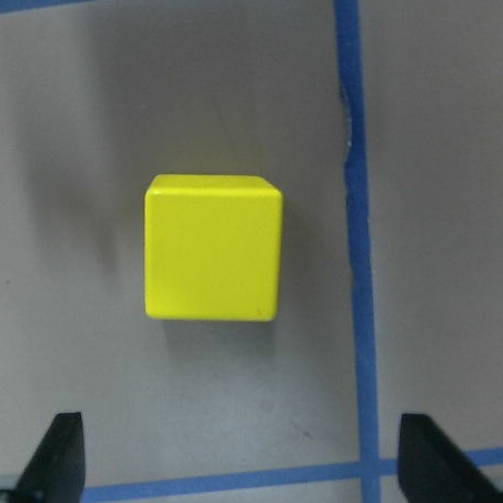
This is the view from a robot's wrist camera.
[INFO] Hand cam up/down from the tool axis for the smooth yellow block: up
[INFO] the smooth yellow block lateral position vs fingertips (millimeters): 5 left
